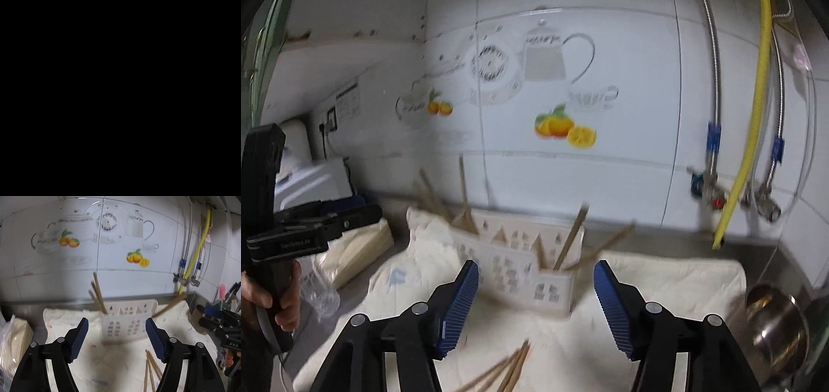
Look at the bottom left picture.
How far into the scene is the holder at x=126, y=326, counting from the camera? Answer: Roughly 294mm
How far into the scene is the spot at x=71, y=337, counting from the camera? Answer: Roughly 76mm
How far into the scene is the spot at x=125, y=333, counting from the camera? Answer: Roughly 310mm
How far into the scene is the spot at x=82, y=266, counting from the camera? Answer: Roughly 306mm
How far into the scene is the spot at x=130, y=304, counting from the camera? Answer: Roughly 337mm
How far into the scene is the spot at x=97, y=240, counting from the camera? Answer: Roughly 281mm
